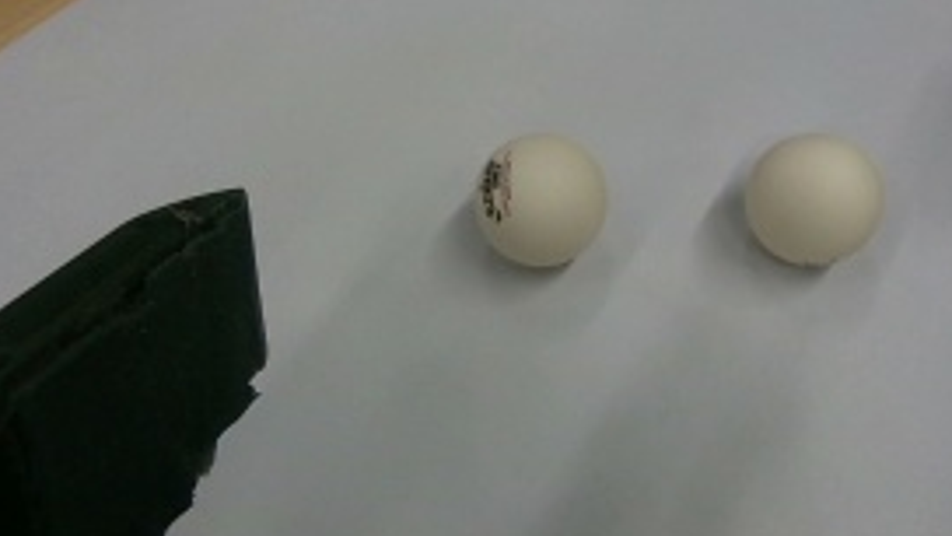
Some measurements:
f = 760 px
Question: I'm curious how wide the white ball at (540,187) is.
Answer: Maybe 3.7cm.

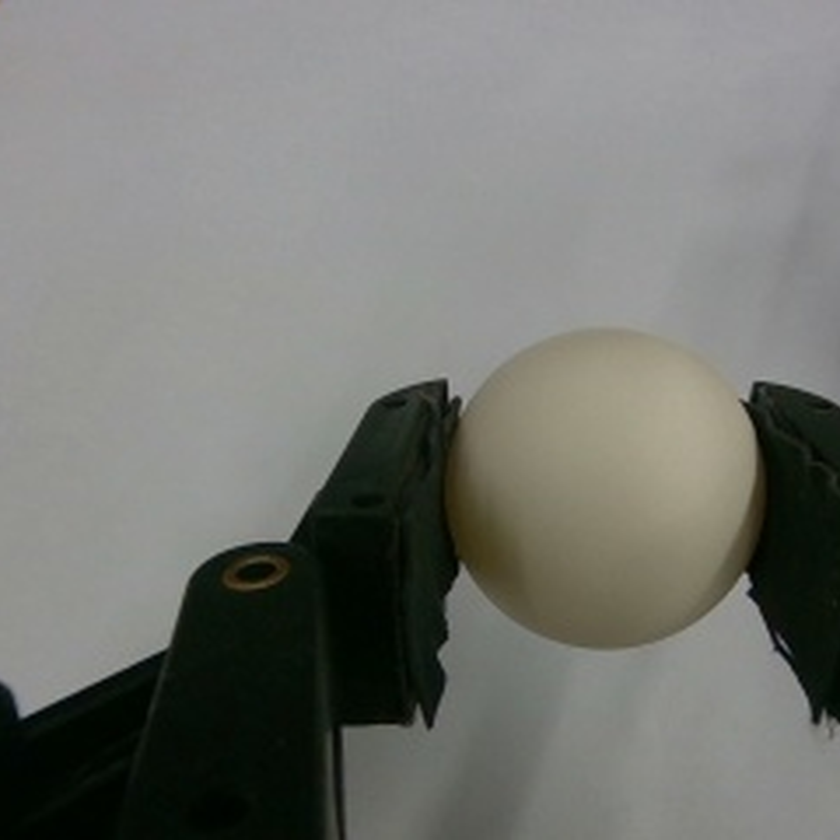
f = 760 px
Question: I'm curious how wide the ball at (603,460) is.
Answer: Maybe 3.3cm.

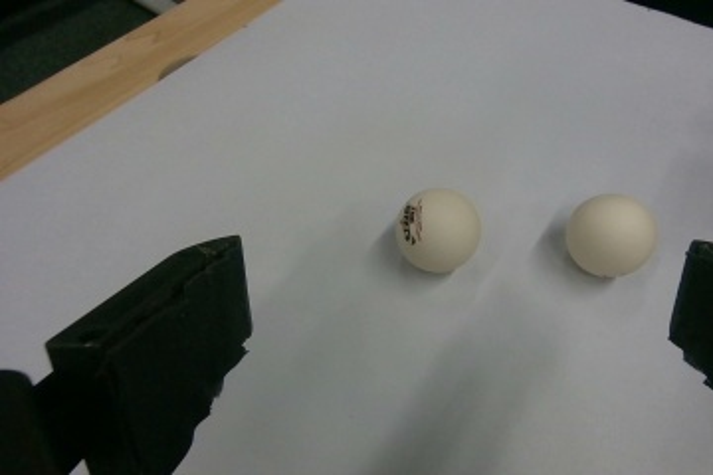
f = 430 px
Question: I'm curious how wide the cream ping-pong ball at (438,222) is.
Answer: Maybe 3.8cm.

